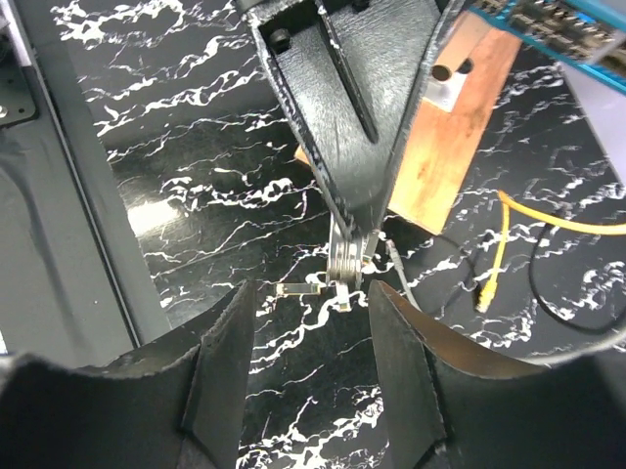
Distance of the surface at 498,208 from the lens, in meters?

0.557 m

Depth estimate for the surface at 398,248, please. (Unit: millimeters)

519 mm

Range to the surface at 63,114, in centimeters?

47.1 cm

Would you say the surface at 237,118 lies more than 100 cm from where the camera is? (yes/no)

no

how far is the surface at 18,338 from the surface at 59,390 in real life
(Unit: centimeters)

48.9 cm

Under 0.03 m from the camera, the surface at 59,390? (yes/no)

no

